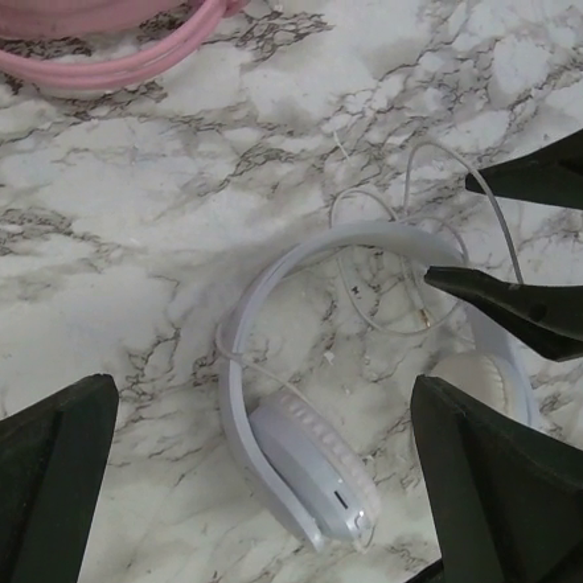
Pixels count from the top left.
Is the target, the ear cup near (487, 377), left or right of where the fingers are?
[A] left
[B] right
[B] right
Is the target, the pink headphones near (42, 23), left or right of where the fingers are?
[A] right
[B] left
[B] left
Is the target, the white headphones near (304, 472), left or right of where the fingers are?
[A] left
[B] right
[B] right
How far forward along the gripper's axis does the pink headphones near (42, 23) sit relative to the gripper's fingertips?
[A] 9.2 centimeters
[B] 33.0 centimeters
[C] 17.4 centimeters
[C] 17.4 centimeters
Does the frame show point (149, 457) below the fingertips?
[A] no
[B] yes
[B] yes
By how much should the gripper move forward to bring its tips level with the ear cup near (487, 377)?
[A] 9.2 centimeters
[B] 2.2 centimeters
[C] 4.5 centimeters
[A] 9.2 centimeters
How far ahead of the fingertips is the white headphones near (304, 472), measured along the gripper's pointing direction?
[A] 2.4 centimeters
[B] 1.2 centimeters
[A] 2.4 centimeters
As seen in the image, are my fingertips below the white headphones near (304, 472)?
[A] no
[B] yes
[A] no
